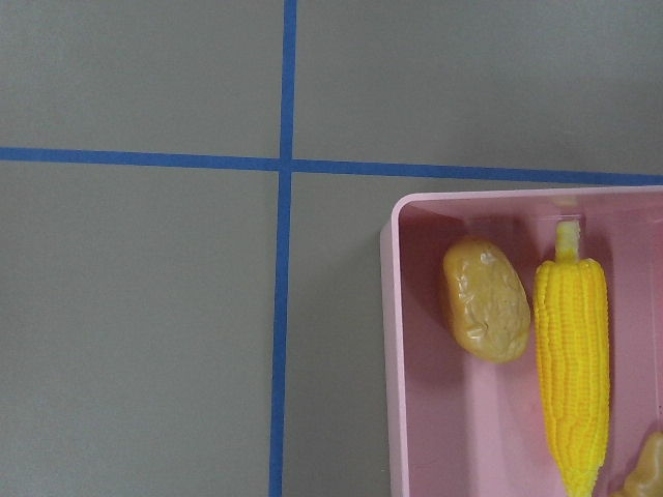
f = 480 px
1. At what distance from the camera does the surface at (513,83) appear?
0.396 m
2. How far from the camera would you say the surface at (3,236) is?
0.367 m
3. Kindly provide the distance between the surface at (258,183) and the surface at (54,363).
0.208 m
